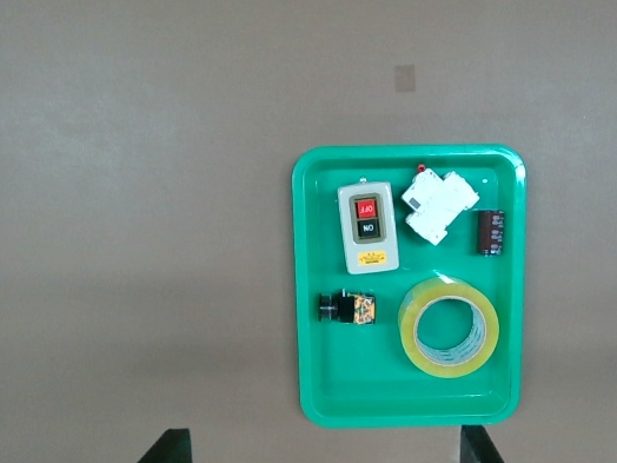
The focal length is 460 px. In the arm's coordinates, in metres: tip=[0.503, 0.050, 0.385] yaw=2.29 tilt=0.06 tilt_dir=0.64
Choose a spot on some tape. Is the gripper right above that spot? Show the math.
Tape: at (466, 357)
Going straight down, the gripper lands at: (349, 273)
Gap right in the image: about 0.133 m
Gap up in the image: about -0.103 m
Image right, in the arm's axes = (cos(yaw), sin(yaw)) = (cos(2.29), sin(2.29)) = (-0.659, 0.752)
Image up, in the arm's axes = (-sin(yaw), cos(yaw)) = (-0.752, -0.659)
Move = gap right * image right + gap up * image up = 0.133 * (-0.659, 0.752) + (-0.103) * (-0.752, -0.659) = (-0.010, 0.168) m
Target = tip + move = (0.503, 0.050) + (-0.010, 0.168) = (0.493, 0.218) m
Length of the move = sqrt((-0.010)^2 + 0.168^2) = 0.168 m
Lined up (within 0.02 m)? 0.168 >= 0.02, so no
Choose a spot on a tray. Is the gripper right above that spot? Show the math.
Tray: at (359, 381)
Going straight down, the gripper lands at: (349, 273)
Gap right in the image: about 0.008 m
Gap up in the image: about -0.145 m
Image right, in the arm's axes = (cos(yaw), sin(yaw)) = (cos(2.29), sin(2.29)) = (-0.659, 0.752)
Image up, in the arm's axes = (-sin(yaw), cos(yaw)) = (-0.752, -0.659)
Move = gap right * image right + gap up * image up = 0.008 * (-0.659, 0.752) + (-0.145) * (-0.752, -0.659) = (0.104, 0.102) m
Target = tip + move = (0.503, 0.050) + (0.104, 0.102) = (0.607, 0.152) m
Length of the move = sqrt(0.104^2 + 0.102^2) = 0.146 m
Lined up (within 0.02 m)? 0.146 >= 0.02, so no
